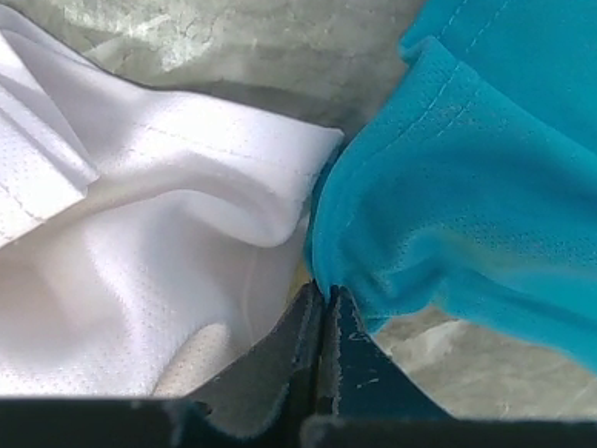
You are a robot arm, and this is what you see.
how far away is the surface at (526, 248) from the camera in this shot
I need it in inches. 6.8 inches
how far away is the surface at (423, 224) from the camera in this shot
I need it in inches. 6.6 inches
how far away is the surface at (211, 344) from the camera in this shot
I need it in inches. 4.8 inches
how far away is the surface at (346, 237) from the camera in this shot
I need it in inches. 6.6 inches
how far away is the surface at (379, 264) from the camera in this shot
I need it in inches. 6.7 inches
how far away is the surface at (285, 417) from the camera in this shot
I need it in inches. 2.9 inches
